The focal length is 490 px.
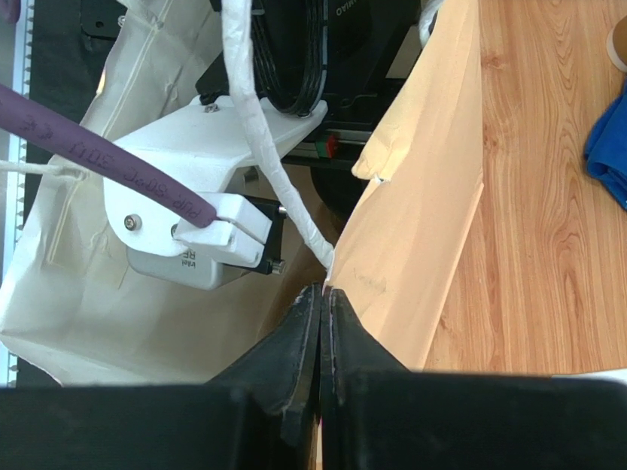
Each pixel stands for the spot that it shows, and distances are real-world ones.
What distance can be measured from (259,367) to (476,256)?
0.435 m

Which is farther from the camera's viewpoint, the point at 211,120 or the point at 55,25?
the point at 55,25

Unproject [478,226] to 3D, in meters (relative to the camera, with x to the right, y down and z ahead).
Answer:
(0.168, -0.008, 0.491)

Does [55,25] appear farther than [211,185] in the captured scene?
Yes

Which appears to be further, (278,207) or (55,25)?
(55,25)

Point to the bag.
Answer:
(416, 222)

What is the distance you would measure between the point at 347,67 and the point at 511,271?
379mm

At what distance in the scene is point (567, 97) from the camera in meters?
0.543

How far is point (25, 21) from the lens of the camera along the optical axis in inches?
15.95

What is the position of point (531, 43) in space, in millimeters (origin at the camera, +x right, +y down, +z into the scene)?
(244, -215, 541)

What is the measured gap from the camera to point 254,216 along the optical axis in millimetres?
147

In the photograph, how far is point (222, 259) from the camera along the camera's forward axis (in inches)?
5.90

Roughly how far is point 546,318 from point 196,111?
439 mm

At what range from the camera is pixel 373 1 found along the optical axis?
0.650 ft

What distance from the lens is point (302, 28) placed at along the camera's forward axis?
16.7cm

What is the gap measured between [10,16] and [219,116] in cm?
33.1

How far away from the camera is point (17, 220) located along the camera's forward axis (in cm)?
38.2

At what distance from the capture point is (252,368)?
0.281 feet
